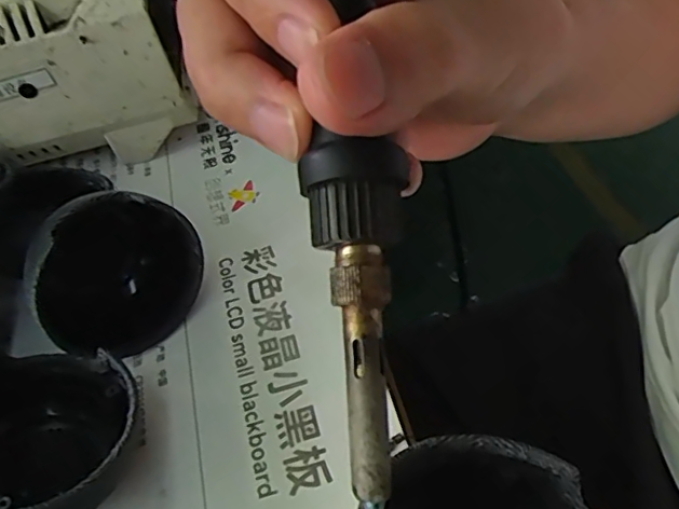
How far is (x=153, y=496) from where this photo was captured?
0.652 feet

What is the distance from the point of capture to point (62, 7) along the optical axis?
25.6 centimetres

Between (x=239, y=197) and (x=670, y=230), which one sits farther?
(x=670, y=230)

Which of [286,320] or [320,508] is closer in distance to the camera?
[320,508]

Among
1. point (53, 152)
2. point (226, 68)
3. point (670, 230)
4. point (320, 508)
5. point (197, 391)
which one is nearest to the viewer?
point (226, 68)

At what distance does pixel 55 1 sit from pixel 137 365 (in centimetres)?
15.3

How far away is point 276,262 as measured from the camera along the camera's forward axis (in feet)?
0.853

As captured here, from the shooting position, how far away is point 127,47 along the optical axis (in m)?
0.265

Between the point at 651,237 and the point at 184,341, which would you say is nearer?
the point at 184,341

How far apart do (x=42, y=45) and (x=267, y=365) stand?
162 millimetres

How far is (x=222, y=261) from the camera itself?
26.3 centimetres

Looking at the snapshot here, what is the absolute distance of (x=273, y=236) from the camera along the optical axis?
269 mm

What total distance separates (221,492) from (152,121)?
0.178m

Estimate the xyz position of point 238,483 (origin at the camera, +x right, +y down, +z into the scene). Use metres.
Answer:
(-0.033, 0.075, 0.200)

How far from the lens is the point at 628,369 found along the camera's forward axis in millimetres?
340

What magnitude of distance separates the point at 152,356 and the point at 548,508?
5.95 inches

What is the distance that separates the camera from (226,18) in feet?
0.458

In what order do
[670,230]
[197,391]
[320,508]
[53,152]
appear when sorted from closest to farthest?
1. [320,508]
2. [197,391]
3. [53,152]
4. [670,230]

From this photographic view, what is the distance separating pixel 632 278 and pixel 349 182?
315mm

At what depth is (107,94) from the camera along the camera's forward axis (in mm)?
278

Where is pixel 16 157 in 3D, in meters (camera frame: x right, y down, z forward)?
(-0.154, -0.046, 0.295)

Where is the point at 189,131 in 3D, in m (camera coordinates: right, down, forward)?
(-0.078, -0.064, 0.321)

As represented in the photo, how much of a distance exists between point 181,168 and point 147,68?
0.053 m
